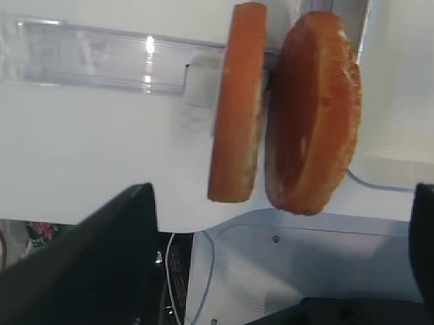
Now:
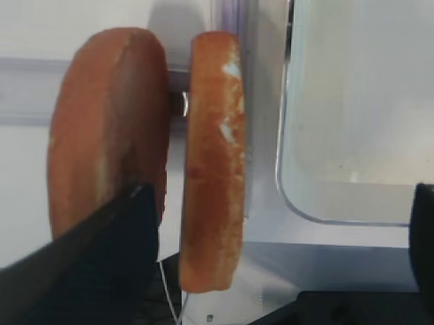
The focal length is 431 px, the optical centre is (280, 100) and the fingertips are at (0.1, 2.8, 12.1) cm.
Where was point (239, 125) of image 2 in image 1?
[355, 71]
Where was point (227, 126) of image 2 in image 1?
[346, 71]
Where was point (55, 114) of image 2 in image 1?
[227, 53]
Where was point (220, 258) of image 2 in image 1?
[333, 171]
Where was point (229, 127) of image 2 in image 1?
[348, 72]
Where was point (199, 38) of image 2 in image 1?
[311, 14]
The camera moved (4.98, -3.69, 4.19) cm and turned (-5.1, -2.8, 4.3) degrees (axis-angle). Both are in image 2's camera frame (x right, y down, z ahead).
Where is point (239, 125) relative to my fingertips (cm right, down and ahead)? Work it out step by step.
In image 1: (355, 71)
Lens distortion: small
Corrected for the turn = (355, 71) rotated by (5.1, 2.8, -4.3) degrees = (374, 25)
Disparity in x = 374 - 239 = 135 px
Pixels from centre = 374 - 280 = 94 px
Depth = (focal length * move right - pixels from centre * move ahead) / disparity = (431 * 4.98 - 94 * 4.19) / 135 = (2146.38 - 393.86) / 135 = 1752.52 / 135 = 13.0 cm
Right of the camera = (x - centre x) * depth / focal length = (239 - 280) * 13.0 / 431 = -1.2 cm
Down from the camera = (y - centre y) * depth / focal length = (125 - 100) * 13.0 / 431 = 0.8 cm
From the fingertips = (right, down, depth) - fingertips = (-1.2, 0.8, 13.0) - (0.1, 2.8, 12.1) = (-1.3, -2.0, 0.9) cm
Between the fingers? no
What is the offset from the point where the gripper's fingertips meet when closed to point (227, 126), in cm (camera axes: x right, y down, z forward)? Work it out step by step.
In image 1: (346, 71)
Lens distortion: small
Corrected for the turn = (346, 71) rotated by (5.1, 2.8, -4.3) degrees = (365, 26)
Disparity in x = 365 - 227 = 138 px
Pixels from centre = 365 - 280 = 85 px
Depth = (focal length * move right - pixels from centre * move ahead) / disparity = (431 * 4.98 - 85 * 4.19) / 138 = (2146.38 - 356.15) / 138 = 1790.23 / 138 = 13.0 cm
Right of the camera = (x - centre x) * depth / focal length = (227 - 280) * 13.0 / 431 = -1.6 cm
Down from the camera = (y - centre y) * depth / focal length = (126 - 100) * 13.0 / 431 = 0.8 cm
From the fingertips = (right, down, depth) - fingertips = (-1.6, 0.8, 13.0) - (0.1, 2.8, 12.1) = (-1.7, -2.0, 0.9) cm
Between the fingers? no
